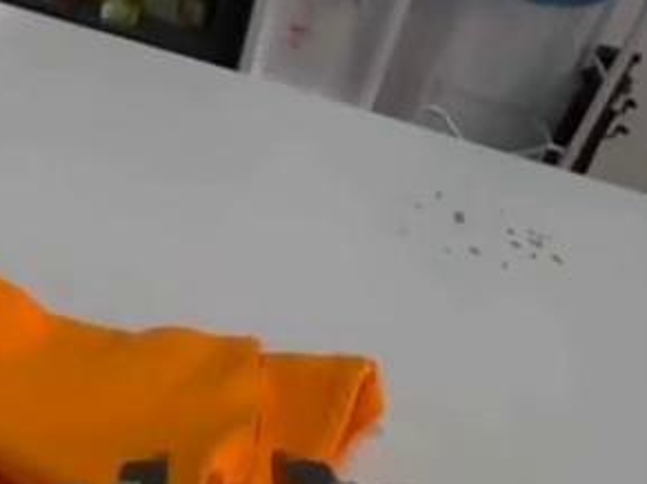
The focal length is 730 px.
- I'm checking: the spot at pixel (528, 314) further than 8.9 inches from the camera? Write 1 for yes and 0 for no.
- 1
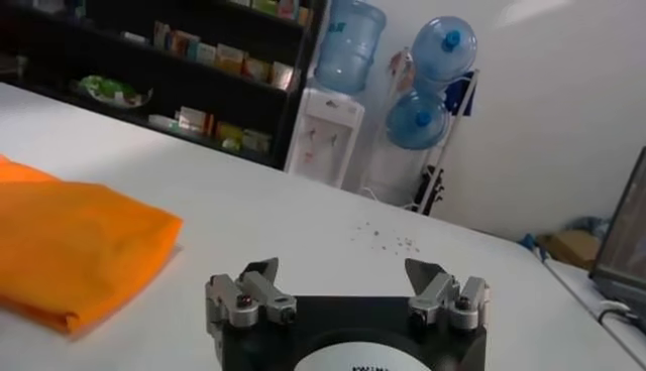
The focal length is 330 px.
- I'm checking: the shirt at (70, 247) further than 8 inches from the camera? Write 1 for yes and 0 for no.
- 1
